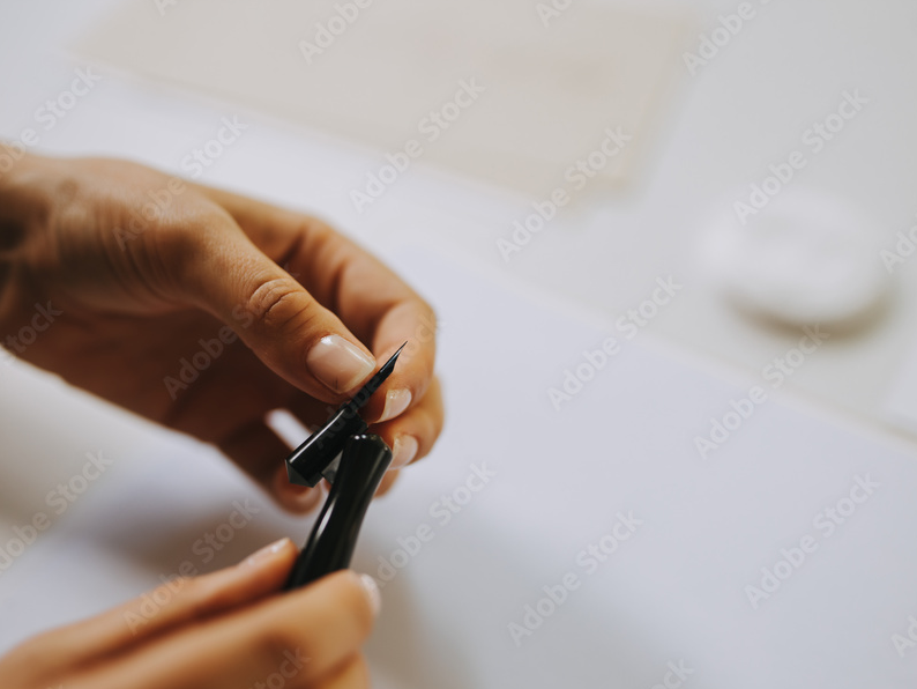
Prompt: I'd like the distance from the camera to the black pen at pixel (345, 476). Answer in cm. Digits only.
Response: 23.7

